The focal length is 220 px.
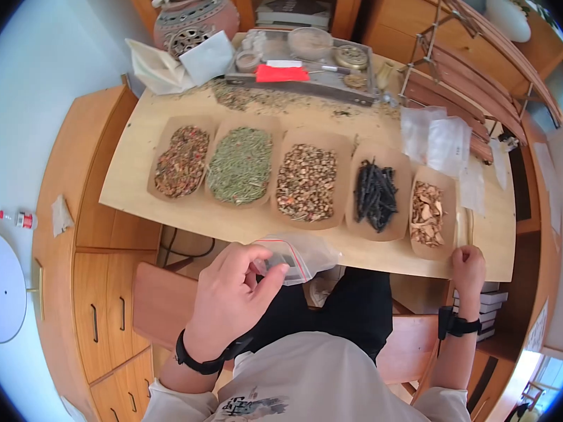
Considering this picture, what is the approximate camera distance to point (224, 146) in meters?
0.364

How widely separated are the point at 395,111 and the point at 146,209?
563 mm

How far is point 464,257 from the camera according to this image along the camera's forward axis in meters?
0.315

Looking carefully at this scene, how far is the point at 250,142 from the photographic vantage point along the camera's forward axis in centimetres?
37.4

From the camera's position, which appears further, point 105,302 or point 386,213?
point 105,302

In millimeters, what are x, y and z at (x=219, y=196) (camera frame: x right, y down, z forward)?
(-101, -24, 343)

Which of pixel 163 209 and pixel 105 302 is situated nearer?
pixel 163 209

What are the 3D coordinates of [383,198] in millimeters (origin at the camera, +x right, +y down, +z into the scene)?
(181, -21, 354)

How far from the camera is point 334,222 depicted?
33.1 centimetres

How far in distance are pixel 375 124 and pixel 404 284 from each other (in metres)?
1.122

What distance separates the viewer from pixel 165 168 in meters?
0.354

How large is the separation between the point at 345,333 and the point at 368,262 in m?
0.223

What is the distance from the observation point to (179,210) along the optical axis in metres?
0.360

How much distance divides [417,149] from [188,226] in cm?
46.7

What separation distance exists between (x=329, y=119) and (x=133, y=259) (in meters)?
0.985

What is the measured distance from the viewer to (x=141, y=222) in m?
0.858

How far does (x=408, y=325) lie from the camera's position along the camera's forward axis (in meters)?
0.569

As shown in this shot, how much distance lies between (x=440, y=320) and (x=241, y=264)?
41.1cm

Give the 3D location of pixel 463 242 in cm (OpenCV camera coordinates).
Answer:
(39.1, 6.8, 34.2)

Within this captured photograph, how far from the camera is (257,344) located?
0.409m
